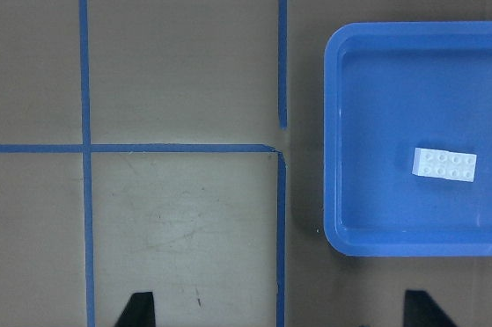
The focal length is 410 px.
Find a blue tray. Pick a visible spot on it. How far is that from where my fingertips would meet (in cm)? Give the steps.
Where the fingertips would meet: at (281, 295), depth ≈ 16.0 cm
Blue tray: at (432, 85), depth ≈ 48.7 cm
Forward = object depth − fingertip depth = 48.7 − 16.0 = 32.7 cm
Right of the fingertips ≈ 20.6 cm
Down from the fingertips ≈ -13.4 cm
Straight-line distance = √(forward² + right² + down²) = √(32.7² + 20.6² + (-13.4)²) = 40.9 cm
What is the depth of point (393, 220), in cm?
50.0
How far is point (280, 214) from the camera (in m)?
0.505
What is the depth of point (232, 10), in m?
0.490
